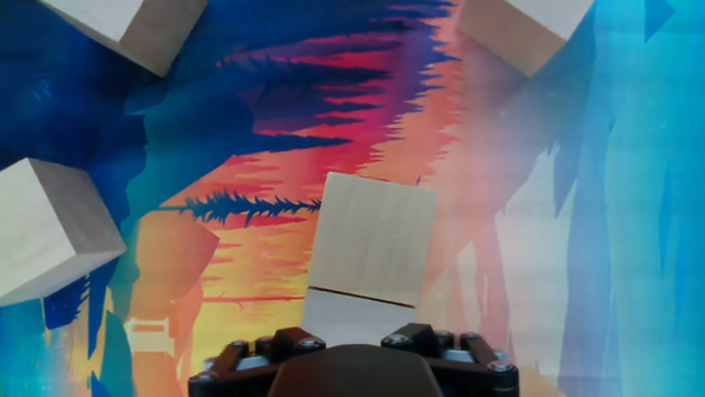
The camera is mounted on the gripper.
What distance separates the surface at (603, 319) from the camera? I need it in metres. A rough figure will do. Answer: 0.31 m
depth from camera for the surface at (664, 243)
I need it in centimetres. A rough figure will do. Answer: 32 cm
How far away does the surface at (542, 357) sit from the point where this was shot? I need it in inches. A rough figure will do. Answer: 12 in
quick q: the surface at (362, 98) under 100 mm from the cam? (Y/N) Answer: N
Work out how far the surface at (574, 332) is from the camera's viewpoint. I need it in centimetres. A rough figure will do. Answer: 31 cm
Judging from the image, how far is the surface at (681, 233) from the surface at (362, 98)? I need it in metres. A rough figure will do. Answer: 0.22 m
